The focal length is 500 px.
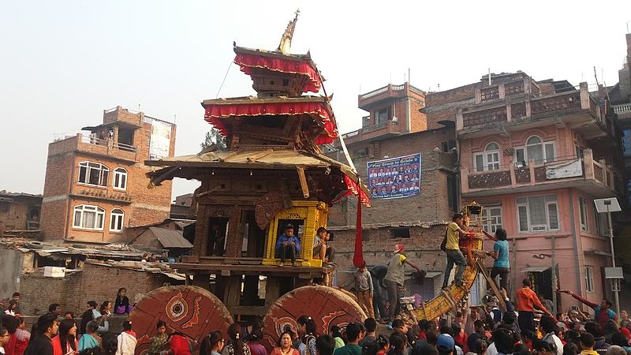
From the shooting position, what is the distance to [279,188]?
11.2 meters

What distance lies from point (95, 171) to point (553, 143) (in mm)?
31449

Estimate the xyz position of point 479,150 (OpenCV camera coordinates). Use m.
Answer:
(9.33, -1.54, 28.39)

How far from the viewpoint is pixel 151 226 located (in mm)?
36594

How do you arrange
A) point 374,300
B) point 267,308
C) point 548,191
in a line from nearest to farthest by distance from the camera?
point 267,308
point 374,300
point 548,191

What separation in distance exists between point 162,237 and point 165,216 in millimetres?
8383

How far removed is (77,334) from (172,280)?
15204 mm

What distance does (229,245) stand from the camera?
36.3 feet

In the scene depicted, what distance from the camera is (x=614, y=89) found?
3525 cm

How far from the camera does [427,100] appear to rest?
128 ft

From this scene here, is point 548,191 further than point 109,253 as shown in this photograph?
No

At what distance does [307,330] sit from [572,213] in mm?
21424

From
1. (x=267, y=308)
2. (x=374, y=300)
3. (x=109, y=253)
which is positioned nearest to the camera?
(x=267, y=308)

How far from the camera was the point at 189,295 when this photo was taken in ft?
33.9

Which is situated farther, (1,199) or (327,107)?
(1,199)

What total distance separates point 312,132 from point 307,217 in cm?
279

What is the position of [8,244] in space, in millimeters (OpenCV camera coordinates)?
(-18648, 4046, 30375)

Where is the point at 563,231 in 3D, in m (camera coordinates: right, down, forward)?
(12.52, 2.73, 25.27)

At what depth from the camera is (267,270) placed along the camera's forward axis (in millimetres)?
10562

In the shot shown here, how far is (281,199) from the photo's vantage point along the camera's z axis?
36.0 feet

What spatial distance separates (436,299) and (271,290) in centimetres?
427

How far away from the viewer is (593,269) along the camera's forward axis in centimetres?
2633

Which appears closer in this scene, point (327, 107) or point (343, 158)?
point (327, 107)
